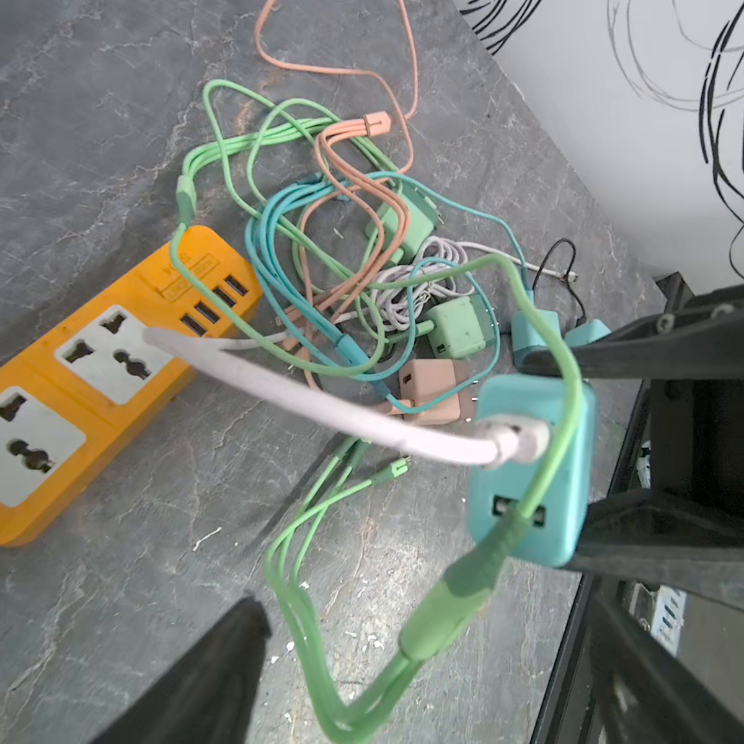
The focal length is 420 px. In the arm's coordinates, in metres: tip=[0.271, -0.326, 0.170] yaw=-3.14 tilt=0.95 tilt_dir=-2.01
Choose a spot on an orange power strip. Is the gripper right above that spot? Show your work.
Orange power strip: at (35, 367)
Where the gripper would land: (271, 578)
Offset right in the image: about -0.110 m
Offset up in the image: about 0.080 m
Image right, in the arm's axes = (cos(yaw), sin(yaw)) = (cos(-3.14), sin(-3.14)) = (-1.000, -0.002)
Image up, in the arm's axes = (-sin(yaw), cos(yaw)) = (0.002, -1.000)
Move = offset right * image right + offset up * image up = -0.110 * (-1.000, -0.002) + 0.080 * (0.002, -1.000) = (0.110, -0.080) m
Target = tip + move = (0.271, -0.326) + (0.110, -0.080) = (0.381, -0.406) m
Distance to move = sqrt(0.110^2 + (-0.080)^2) = 0.136 m
Lined up (within 0.02 m)? 0.136 >= 0.02, so no
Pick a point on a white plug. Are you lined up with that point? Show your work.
White plug: at (518, 442)
Where the gripper would land: (271, 578)
Offset right in the image: about 0.009 m
Offset up in the image: about 0.034 m
Image right, in the arm's axes = (cos(yaw), sin(yaw)) = (cos(-3.14), sin(-3.14)) = (-1.000, -0.002)
Image up, in the arm's axes = (-sin(yaw), cos(yaw)) = (0.002, -1.000)
Move = offset right * image right + offset up * image up = 0.009 * (-1.000, -0.002) + 0.034 * (0.002, -1.000) = (-0.009, -0.034) m
Target = tip + move = (0.271, -0.326) + (-0.009, -0.034) = (0.262, -0.360) m
Distance to move = sqrt((-0.009)^2 + (-0.034)^2) = 0.035 m
Lined up (within 0.02 m)? 0.035 >= 0.02, so no
